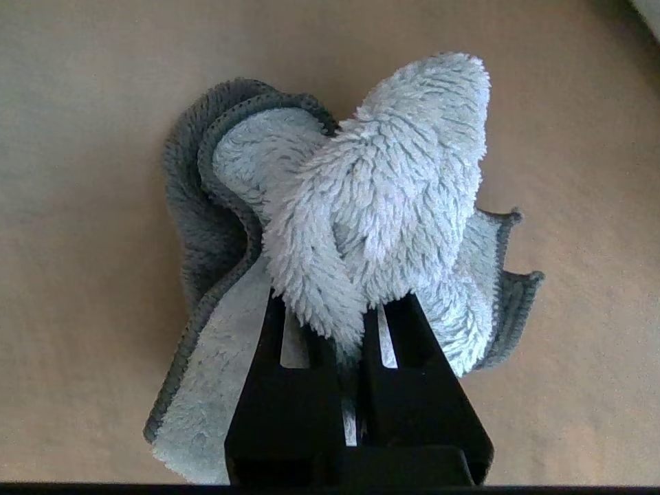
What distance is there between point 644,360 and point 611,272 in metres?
0.068

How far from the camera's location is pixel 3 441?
0.131 m

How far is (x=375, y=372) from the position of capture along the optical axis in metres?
0.085

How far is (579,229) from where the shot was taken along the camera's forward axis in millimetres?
213

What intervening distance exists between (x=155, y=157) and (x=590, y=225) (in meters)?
0.192

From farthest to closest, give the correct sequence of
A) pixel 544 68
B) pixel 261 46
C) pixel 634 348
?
pixel 634 348 → pixel 544 68 → pixel 261 46

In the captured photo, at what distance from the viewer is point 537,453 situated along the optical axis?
0.785 feet

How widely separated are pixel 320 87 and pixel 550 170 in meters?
0.110

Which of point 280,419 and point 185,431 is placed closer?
point 280,419

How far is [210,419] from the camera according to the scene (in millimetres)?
114

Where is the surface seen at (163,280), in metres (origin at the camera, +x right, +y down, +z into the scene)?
(-0.054, 0.010, 0.141)

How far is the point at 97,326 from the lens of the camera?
5.29 inches

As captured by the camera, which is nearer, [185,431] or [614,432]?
[185,431]

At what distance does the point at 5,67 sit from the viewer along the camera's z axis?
11.0 centimetres

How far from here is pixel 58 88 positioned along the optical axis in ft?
0.380

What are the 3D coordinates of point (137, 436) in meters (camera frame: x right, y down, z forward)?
(-0.066, 0.065, 0.148)

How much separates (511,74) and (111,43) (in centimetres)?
14.2

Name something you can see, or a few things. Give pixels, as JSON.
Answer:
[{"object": "cloth", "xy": [378, 199]}]
